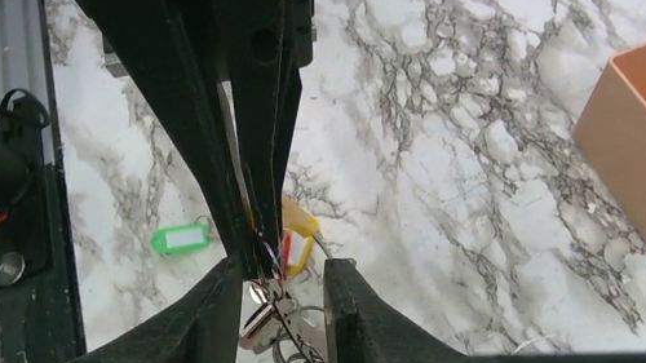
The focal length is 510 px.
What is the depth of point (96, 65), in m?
0.527
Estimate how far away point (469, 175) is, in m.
0.399
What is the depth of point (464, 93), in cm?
43.2
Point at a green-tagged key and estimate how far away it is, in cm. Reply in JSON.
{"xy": [190, 237], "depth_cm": 41.3}
